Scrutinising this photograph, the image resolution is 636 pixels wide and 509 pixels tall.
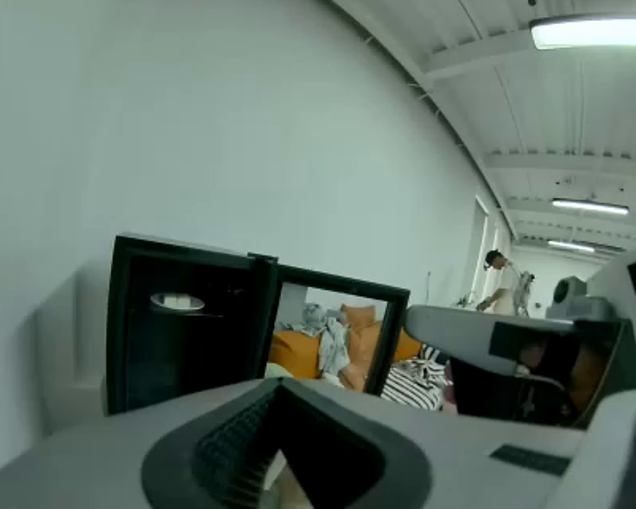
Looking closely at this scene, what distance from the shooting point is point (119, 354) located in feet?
1.234

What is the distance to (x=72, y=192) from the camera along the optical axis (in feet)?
1.837

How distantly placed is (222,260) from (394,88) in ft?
6.426

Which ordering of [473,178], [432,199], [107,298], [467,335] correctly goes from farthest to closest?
[473,178] → [432,199] → [107,298] → [467,335]

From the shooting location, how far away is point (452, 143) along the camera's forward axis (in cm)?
248.7

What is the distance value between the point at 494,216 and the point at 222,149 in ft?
15.697

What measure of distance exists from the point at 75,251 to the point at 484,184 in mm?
4586

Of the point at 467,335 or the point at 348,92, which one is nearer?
the point at 467,335

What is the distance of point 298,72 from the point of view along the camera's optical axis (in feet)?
3.687

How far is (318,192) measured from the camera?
1294 millimetres

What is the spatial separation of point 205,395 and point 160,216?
931mm

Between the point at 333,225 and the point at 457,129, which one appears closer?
the point at 333,225

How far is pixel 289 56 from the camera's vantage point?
1.073 metres

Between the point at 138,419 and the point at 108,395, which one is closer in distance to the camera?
the point at 138,419

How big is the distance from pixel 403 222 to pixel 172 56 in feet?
5.969

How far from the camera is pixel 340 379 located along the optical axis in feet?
3.546

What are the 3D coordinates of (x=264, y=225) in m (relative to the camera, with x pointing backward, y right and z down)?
(-1.104, -0.253, -0.137)

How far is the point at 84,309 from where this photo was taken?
63.1 centimetres

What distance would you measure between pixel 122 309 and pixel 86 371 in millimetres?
686

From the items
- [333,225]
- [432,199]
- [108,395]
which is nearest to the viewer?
[108,395]

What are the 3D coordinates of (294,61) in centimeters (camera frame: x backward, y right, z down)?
(-109.6, -9.6, -104.9)

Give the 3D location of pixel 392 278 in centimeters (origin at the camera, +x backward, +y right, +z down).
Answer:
(-188.9, 59.4, 18.6)

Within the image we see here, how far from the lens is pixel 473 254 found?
3433 mm
